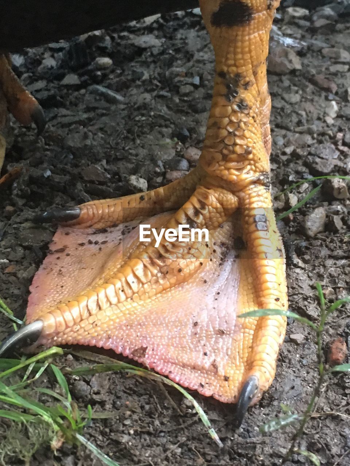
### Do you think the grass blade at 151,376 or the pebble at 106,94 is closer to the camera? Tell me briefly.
Closer: the grass blade

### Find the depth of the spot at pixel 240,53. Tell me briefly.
Approximately 0.220 m.

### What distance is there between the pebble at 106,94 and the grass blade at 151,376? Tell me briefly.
roughly 0.171 m

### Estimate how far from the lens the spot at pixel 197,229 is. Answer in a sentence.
It's 0.217 m away.

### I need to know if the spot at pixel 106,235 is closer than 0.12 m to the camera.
nope

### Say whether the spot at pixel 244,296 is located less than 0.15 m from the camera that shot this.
nope

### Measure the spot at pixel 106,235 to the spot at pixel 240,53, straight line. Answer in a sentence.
That's roughly 0.077 m.

